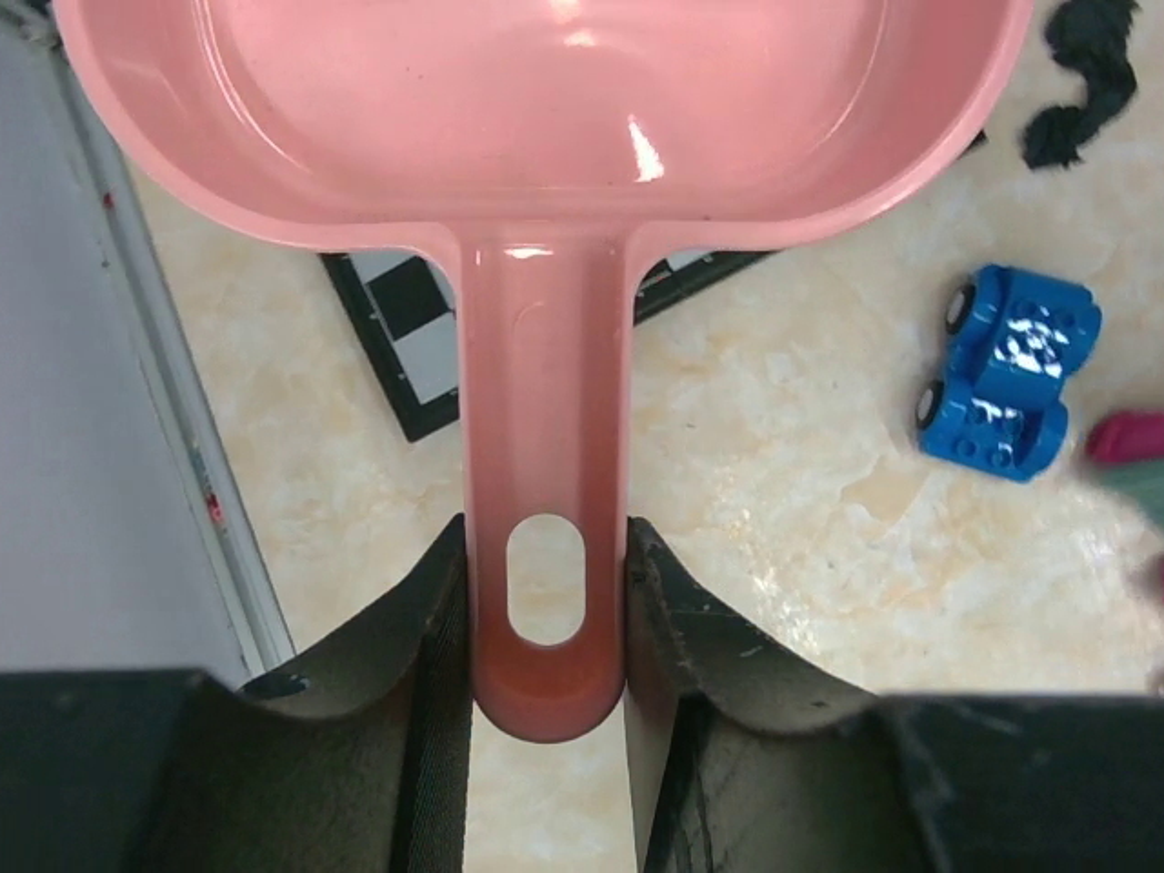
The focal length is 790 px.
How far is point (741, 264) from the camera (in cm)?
38.9
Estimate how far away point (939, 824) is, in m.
0.031
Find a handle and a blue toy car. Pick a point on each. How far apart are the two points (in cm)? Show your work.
Handle: pixel (542, 304), depth ≈ 12.1 cm
Blue toy car: pixel (1024, 317), depth ≈ 34.6 cm
Difference across the image ≈ 21.4 cm
Depth difference = 34.6 - 12.1 = 22.5 cm
Straight-line distance = √(difference across the image² + depth difference²) = √(21.4² + 22.5²) = 31.1 cm
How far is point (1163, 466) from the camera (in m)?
0.356
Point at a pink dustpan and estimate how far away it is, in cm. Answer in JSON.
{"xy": [542, 140], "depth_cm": 13.9}
